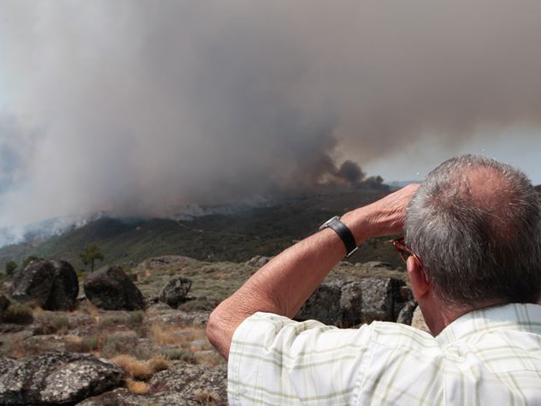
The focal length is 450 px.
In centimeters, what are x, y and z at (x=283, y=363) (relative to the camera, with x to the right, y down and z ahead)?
(4, 51, 143)

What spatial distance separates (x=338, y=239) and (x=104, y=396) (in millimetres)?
5786

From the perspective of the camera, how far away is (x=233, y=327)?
1.64 metres

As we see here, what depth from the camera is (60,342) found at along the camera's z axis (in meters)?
12.7

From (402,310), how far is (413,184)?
12.9 metres

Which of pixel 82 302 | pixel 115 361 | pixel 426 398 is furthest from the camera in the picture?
pixel 82 302

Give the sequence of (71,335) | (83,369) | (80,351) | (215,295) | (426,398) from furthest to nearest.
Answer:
(215,295)
(71,335)
(80,351)
(83,369)
(426,398)

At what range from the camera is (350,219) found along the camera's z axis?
6.52 feet

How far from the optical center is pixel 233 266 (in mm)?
53213

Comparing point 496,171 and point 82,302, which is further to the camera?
point 82,302

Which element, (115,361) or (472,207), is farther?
(115,361)

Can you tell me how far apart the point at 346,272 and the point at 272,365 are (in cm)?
4168

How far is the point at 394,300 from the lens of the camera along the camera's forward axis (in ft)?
50.0

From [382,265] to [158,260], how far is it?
3650 centimetres

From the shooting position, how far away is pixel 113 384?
674 cm

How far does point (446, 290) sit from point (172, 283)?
25004 mm

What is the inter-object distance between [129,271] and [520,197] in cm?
5908

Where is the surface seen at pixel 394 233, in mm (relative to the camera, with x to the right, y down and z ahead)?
(586, 143, 2099)

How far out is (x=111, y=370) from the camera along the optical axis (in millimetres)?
6899

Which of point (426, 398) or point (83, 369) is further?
point (83, 369)

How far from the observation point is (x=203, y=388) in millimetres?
6620

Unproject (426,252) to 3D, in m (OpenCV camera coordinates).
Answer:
(0.54, 0.17, 1.53)

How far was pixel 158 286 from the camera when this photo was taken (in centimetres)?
3723
